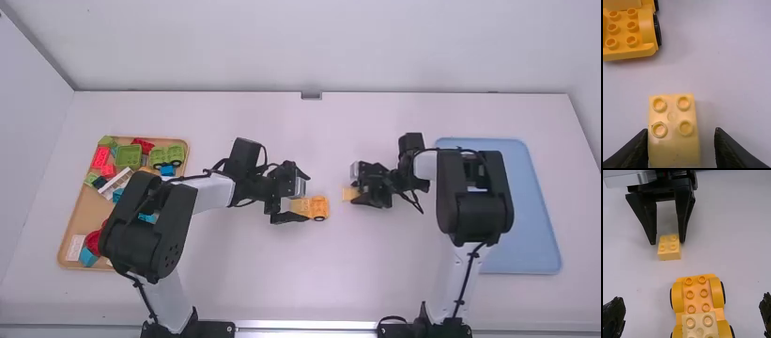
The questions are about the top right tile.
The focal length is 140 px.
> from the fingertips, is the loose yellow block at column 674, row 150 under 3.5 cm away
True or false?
true
